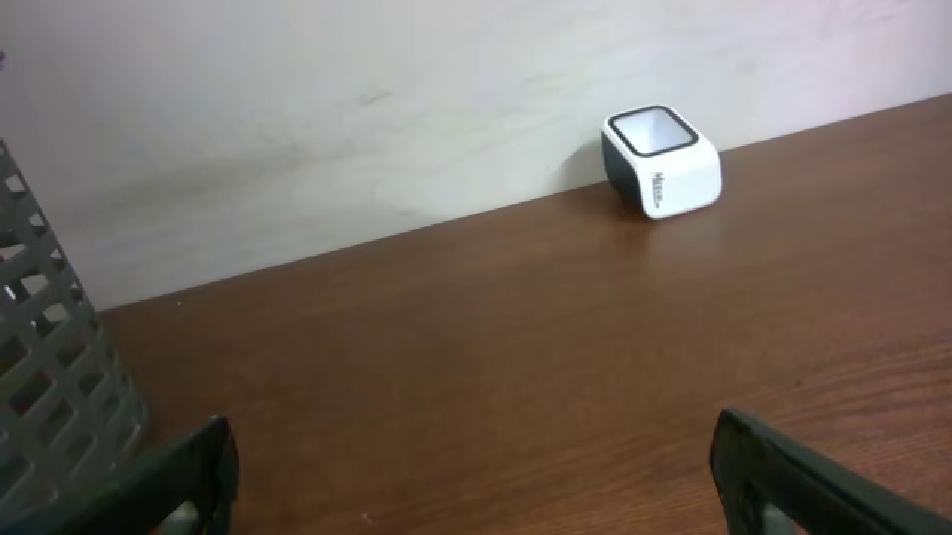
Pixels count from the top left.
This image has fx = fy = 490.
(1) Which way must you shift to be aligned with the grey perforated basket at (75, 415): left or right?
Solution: Left
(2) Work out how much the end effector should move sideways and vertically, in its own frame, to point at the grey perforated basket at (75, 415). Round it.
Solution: 0.24 meters to the left / 0.13 meters down
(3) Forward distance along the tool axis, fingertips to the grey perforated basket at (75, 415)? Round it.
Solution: Roughly 0.14 meters
